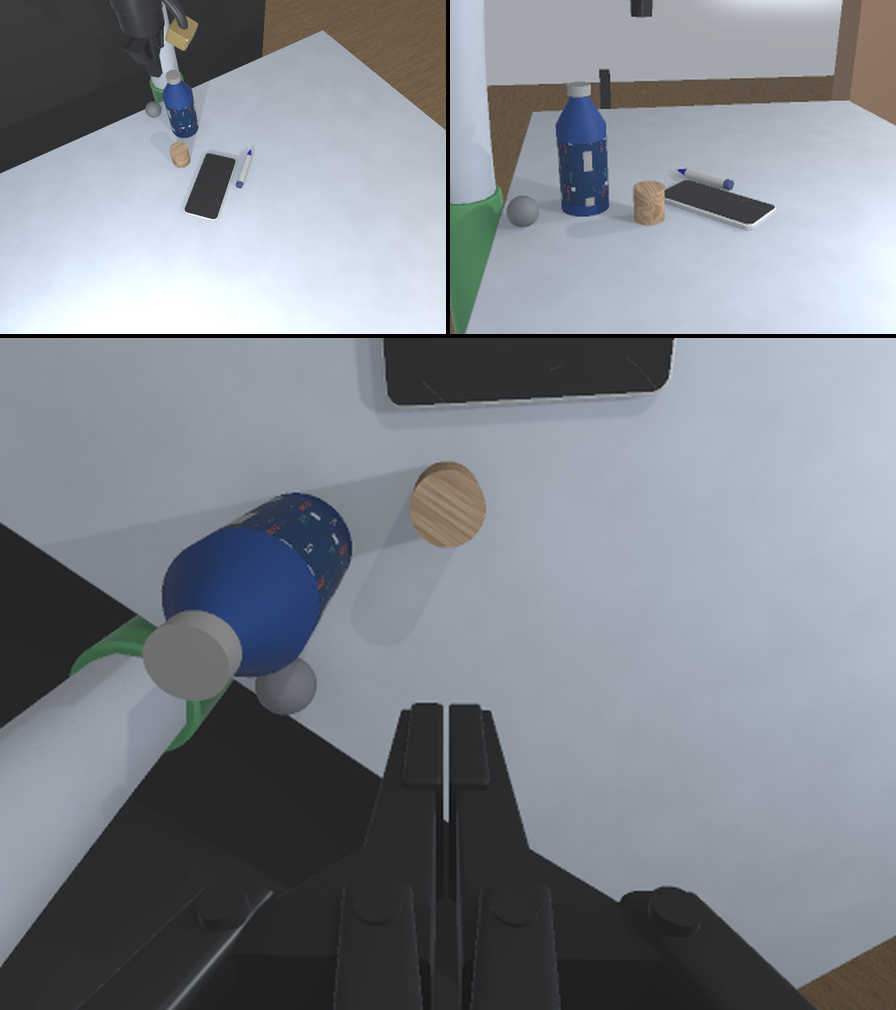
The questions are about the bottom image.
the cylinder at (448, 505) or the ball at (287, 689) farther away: ball
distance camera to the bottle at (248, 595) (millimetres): 204
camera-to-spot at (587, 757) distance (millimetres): 414
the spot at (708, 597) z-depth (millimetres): 356
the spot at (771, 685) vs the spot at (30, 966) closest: spot at (771, 685)
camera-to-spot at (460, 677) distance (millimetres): 381
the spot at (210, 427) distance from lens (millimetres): 302
